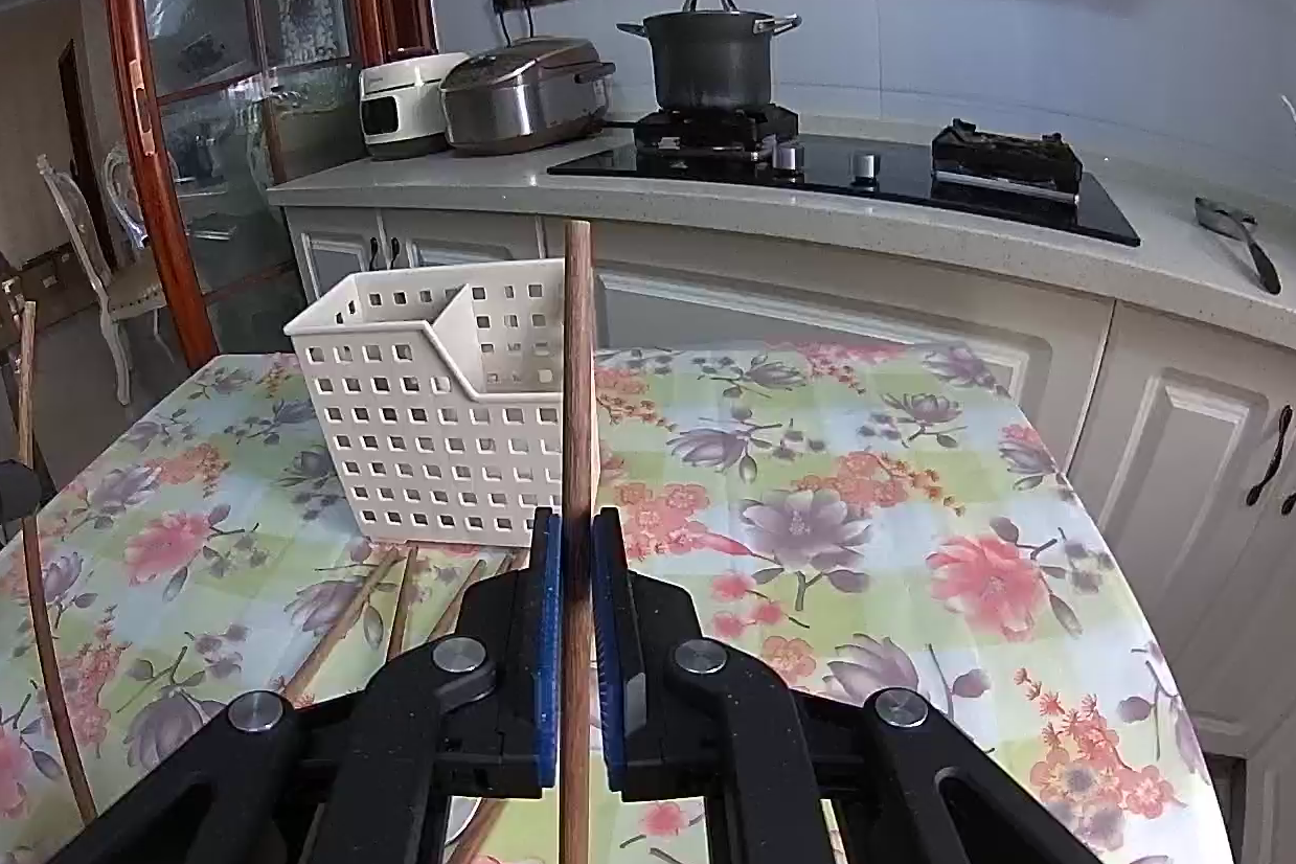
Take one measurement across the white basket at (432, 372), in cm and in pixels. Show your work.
Real span: about 16.0 cm
Edges: (425, 268), (425, 540)
Span in the image = 540 - 268 = 272 px
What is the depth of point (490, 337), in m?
0.382
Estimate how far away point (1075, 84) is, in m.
0.767
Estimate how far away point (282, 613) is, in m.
0.326
